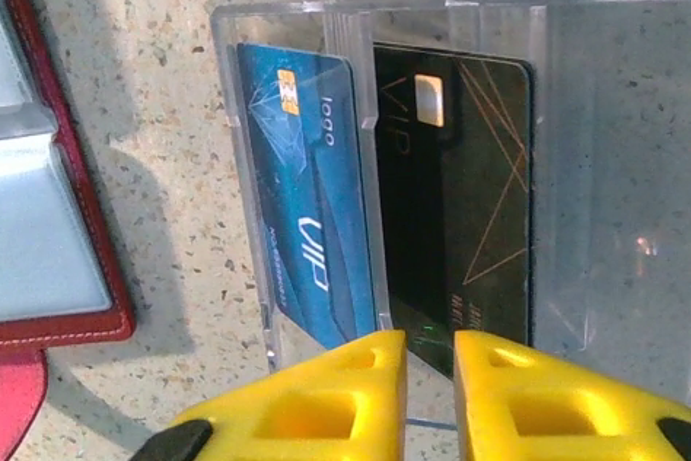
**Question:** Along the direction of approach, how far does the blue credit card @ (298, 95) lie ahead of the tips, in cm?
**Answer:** Estimated 6.0 centimeters.

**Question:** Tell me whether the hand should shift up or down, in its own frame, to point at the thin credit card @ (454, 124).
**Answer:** It's up.

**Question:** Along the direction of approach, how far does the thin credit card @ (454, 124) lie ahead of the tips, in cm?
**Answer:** Estimated 4.4 centimeters.

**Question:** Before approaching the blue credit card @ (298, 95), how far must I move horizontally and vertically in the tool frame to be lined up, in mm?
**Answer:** Move 31 millimeters left and 22 millimeters up.

